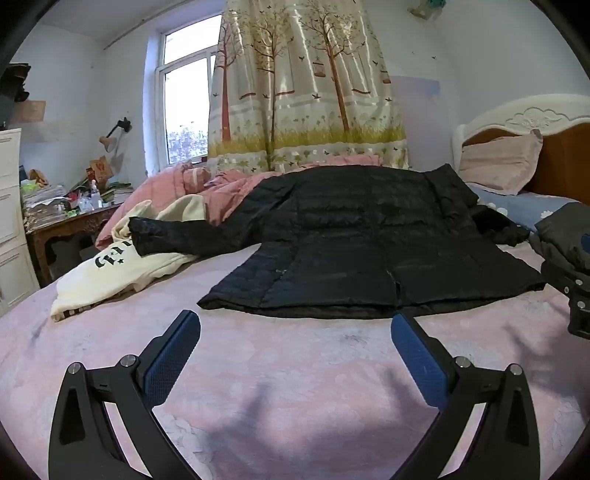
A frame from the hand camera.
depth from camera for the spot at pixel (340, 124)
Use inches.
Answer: about 44.0 in
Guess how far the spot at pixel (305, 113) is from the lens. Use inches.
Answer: about 42.5 in
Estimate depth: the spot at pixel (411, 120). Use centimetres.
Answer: about 114.0 cm
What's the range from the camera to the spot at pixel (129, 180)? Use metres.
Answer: about 1.379 m
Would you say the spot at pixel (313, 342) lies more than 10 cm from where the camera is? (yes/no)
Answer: yes
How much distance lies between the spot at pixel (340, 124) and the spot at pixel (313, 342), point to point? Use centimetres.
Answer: about 121.4 cm
